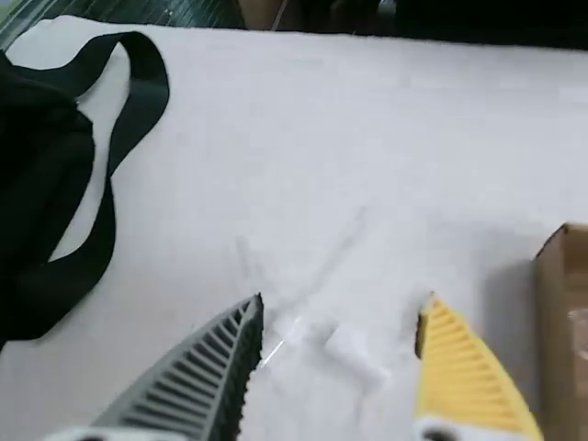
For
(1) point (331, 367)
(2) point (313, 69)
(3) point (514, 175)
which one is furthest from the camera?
(2) point (313, 69)

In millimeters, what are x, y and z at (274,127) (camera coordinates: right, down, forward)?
(-19, -85, 378)

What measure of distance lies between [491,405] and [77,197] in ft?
1.26

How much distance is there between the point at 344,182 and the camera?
34.0 cm

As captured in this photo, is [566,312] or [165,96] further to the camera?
[165,96]

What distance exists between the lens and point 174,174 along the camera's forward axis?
0.36 meters

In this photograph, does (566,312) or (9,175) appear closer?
(566,312)

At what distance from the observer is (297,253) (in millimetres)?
315

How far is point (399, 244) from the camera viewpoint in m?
0.31

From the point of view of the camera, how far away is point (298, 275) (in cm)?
30.7

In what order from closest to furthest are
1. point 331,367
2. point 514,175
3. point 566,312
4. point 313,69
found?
point 566,312, point 331,367, point 514,175, point 313,69

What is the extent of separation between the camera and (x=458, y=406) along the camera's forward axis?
0.270 ft

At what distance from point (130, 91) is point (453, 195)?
1.043 feet

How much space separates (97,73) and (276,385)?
36.3cm

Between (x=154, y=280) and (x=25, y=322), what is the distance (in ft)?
0.36

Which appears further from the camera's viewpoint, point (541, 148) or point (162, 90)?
point (162, 90)

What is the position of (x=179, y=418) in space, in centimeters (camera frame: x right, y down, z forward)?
(-2.2, 3.9, 8.1)

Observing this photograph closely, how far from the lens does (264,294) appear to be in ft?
0.99

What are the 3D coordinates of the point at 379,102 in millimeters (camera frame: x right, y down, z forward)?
(78, -107, 378)

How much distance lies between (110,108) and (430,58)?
1.037ft

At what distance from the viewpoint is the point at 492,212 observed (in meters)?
0.31

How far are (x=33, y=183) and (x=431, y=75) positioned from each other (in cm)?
37.6

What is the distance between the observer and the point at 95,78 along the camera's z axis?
43.4 cm
